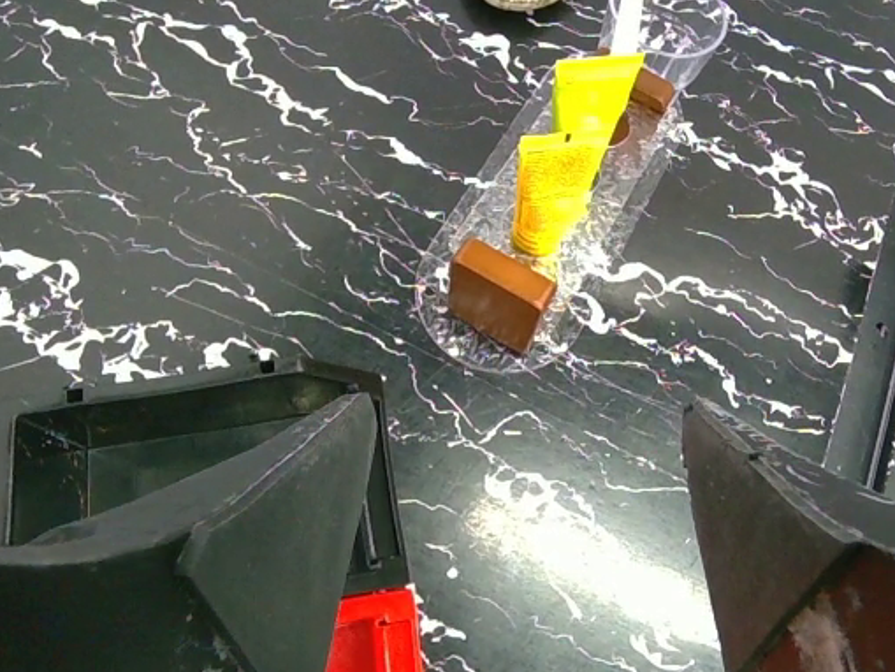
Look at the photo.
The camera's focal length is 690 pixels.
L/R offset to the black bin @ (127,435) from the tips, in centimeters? left by 22.7
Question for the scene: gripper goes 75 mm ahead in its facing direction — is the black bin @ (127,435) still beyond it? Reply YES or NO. YES
